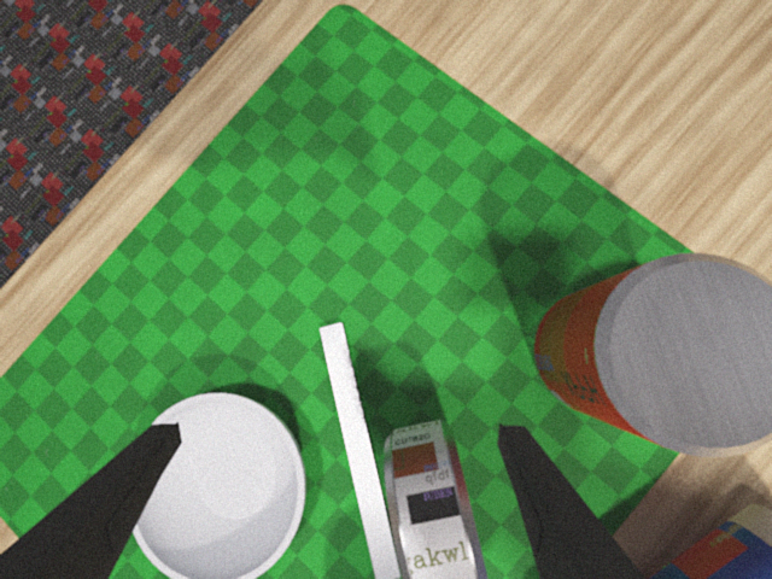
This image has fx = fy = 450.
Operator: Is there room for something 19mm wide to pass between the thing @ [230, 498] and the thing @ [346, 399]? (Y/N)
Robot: Y
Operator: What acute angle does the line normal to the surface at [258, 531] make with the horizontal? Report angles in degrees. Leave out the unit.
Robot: 52
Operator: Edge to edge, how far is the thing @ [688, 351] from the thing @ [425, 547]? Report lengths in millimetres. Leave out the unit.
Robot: 59
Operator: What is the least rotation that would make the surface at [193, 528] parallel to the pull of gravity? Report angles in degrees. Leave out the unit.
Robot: 51
